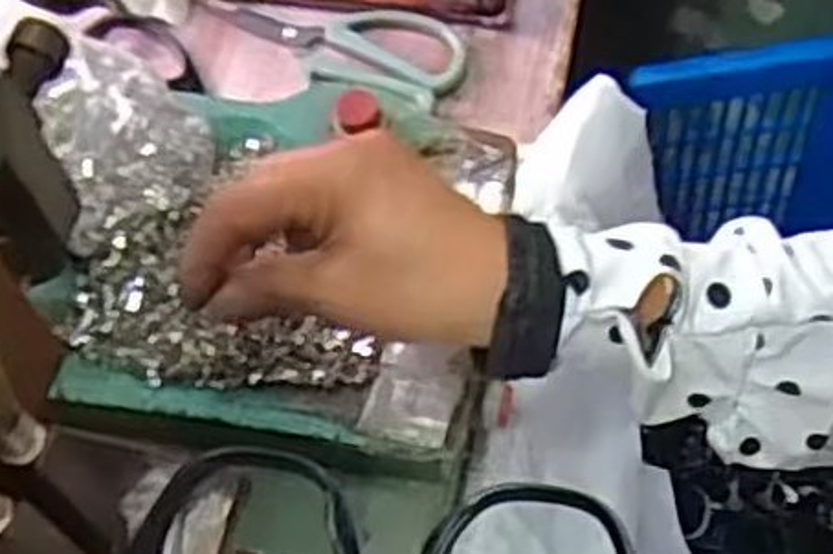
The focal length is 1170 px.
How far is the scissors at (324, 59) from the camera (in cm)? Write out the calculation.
Edge pixels: (201, 3), (464, 77)
Actual span across the line of sight ~ 14.1 cm
Span in the image = sqrt((464 - 201)**2 + (77 - 3)**2) = 273 px
Distance from the camera = focal length * actual span / span in the image = 1170 * 14.1 / 273 = 60.4 cm
